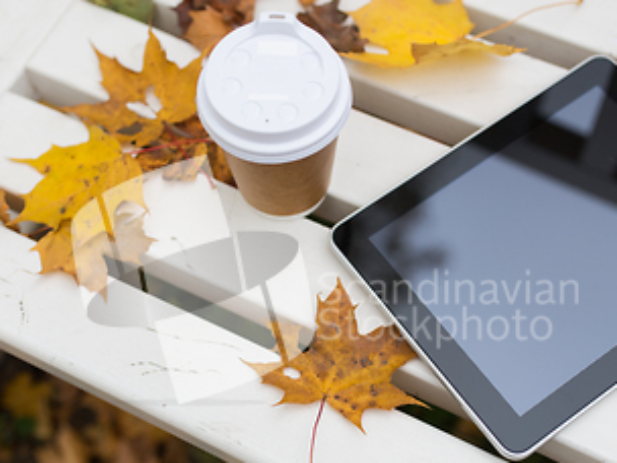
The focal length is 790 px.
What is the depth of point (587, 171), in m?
0.48
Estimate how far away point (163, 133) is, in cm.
50.2
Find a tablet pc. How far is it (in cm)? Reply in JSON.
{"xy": [561, 252], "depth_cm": 46.9}
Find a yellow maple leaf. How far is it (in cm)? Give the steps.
Position in the image: (415, 29)
Edge pixels: (354, 21), (518, 49)
Size in the image = √((518 − 354)² + (49 − 21)²) = 166 px
Physical size ≈ 10.9 cm
Depth = focal length × physical size / size in the image = 790 × 10.9 / 166 = 51.9 cm
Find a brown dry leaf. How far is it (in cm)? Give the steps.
Position in the image: (346, 364)
Edge pixels: (264, 374), (408, 360)
Size in the image = √((408 − 264)² + (374 − 360)²) = 145 px
Physical size ≈ 8.5 cm
Depth = focal length × physical size / size in the image = 790 × 8.5 / 145 = 46.3 cm
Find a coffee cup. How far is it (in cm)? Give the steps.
Position in the image: (277, 112)
Edge pixels: (264, 15), (289, 216)
Size in the image = √((289 − 264)² + (216 − 15)²) = 203 px
Physical size ≈ 10.1 cm
Depth = focal length × physical size / size in the image = 790 × 10.1 / 203 = 39.3 cm
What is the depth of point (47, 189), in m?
0.48
